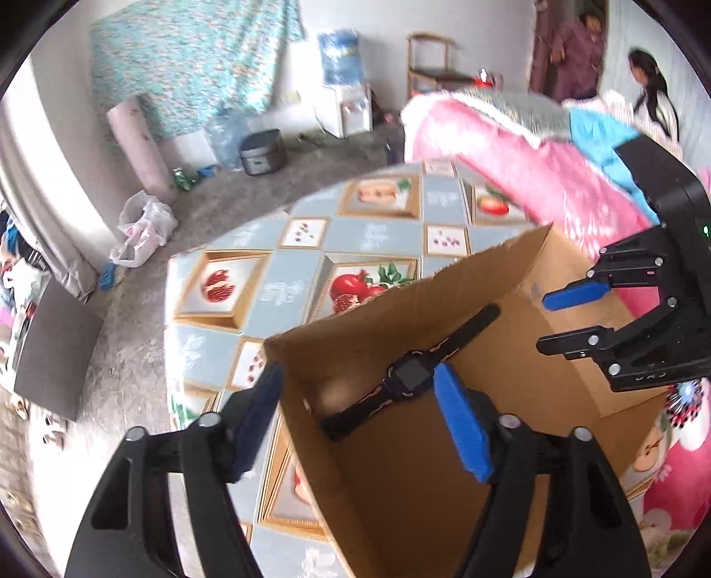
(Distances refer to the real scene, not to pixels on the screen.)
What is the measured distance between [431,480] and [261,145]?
156.2cm

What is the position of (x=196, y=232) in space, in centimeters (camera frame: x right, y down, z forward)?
(-79.6, -33.3, 116.9)

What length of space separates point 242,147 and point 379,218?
1318mm

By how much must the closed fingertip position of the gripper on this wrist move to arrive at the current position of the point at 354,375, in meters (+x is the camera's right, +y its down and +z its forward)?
(-0.001, 0.039, 0.127)

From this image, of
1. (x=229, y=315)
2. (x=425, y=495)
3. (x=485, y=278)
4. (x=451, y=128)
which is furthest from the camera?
(x=451, y=128)

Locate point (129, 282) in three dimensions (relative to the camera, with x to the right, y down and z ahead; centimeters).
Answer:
(-114.7, -8.6, 103.3)

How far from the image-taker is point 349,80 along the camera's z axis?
50.32 inches

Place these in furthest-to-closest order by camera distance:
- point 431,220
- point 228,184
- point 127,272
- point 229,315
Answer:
point 228,184
point 127,272
point 431,220
point 229,315

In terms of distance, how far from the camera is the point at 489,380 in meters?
0.25

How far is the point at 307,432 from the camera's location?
0.600 ft

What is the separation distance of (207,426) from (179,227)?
153.1cm

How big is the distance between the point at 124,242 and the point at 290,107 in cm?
132.1

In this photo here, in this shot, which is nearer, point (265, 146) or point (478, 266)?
point (478, 266)

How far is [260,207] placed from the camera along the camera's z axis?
1222 millimetres

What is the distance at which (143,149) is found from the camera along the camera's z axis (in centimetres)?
102.7

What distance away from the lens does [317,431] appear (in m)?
0.21

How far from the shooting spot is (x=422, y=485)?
19.8 centimetres

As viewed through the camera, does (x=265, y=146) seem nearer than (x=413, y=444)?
No

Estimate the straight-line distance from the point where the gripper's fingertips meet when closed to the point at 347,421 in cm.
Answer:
12.6

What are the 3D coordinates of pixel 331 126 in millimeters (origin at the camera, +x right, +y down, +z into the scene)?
(-167, -1163, 1568)

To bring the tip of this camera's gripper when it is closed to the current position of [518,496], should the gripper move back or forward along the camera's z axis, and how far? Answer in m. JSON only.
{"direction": "back", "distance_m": 0.086}

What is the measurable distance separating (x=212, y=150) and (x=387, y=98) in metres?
1.29

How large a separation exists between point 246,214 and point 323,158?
57.9 cm

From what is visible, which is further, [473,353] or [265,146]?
[265,146]

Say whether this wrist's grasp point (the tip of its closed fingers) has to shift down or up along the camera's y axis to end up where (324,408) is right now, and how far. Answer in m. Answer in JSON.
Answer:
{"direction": "down", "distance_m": 0.067}

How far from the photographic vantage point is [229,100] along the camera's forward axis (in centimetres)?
122.2

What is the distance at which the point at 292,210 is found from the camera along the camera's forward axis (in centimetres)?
43.1
